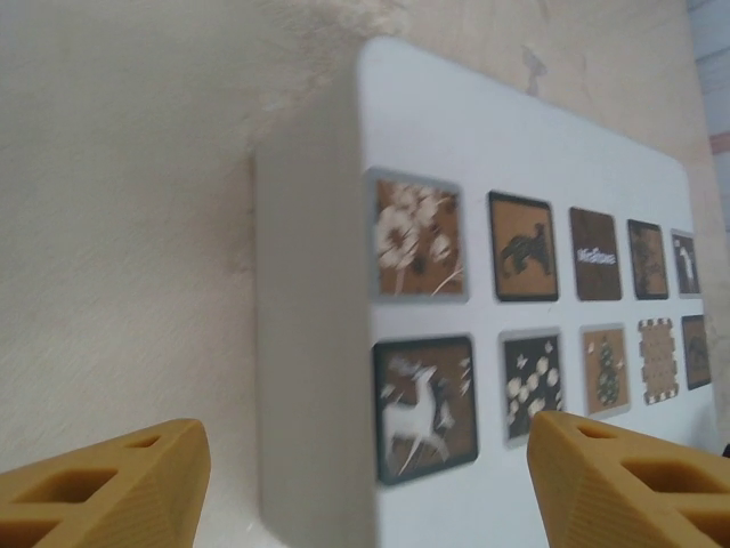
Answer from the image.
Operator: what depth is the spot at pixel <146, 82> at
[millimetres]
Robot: approximately 175 millimetres
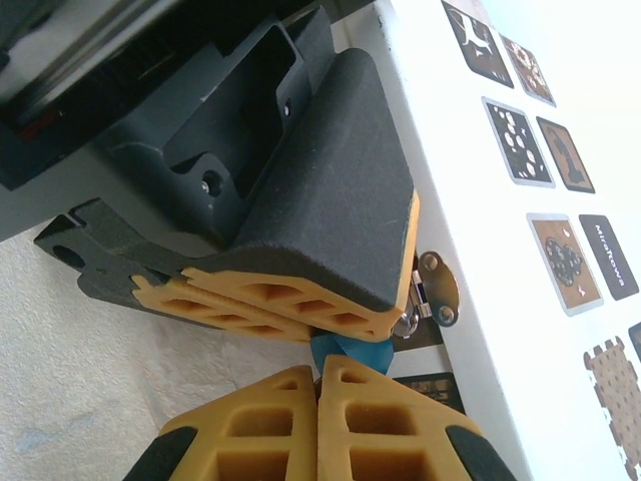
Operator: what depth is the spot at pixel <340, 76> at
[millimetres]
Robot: approximately 80 millimetres
